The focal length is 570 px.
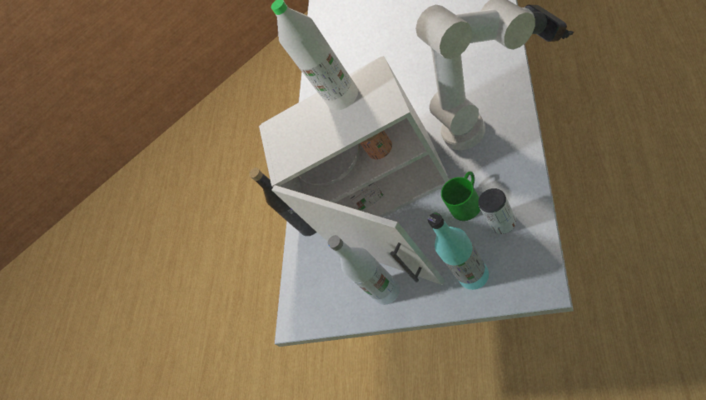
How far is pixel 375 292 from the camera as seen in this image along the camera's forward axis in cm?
140.2

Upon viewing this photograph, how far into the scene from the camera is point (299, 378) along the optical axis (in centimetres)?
246.8

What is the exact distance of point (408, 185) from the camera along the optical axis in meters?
1.605

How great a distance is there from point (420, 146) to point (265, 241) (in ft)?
5.425

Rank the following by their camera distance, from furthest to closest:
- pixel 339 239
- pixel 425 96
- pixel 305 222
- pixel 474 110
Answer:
pixel 425 96, pixel 305 222, pixel 474 110, pixel 339 239

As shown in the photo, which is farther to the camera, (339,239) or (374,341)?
(374,341)

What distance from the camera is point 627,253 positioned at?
2130 mm

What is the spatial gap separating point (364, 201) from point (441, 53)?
18.85 inches

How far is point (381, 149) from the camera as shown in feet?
4.776

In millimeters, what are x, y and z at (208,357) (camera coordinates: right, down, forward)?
(-691, 755, 2734)

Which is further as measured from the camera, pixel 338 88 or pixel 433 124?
pixel 433 124

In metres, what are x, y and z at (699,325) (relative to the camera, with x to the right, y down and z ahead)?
(1.161, 0.420, 1.914)

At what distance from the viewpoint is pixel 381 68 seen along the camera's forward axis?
1.426 meters

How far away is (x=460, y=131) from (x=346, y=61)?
2.093ft

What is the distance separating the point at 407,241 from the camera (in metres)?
1.230

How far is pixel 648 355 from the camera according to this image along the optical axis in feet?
6.353

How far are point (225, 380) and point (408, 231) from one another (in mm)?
1508
